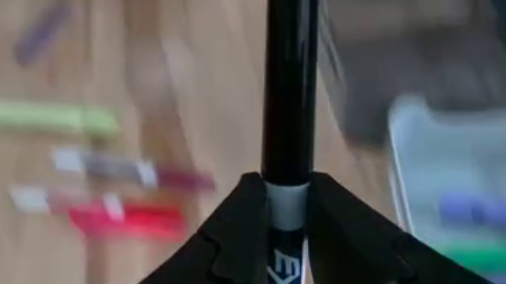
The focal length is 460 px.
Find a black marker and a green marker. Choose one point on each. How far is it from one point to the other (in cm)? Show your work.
Black marker: at (289, 117), depth ≈ 9.6 cm
Green marker: at (69, 119), depth ≈ 39.3 cm
Offset across the image ≈ 16.1 cm
Depth offset = 39.3 − 9.6 = 29.7 cm
Straight-line distance = √(offset across the image² + depth offset²) = √(16.1² + 29.7²) = 33.8 cm
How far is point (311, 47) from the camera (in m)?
0.094
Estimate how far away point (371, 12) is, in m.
0.462
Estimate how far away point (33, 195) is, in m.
0.364
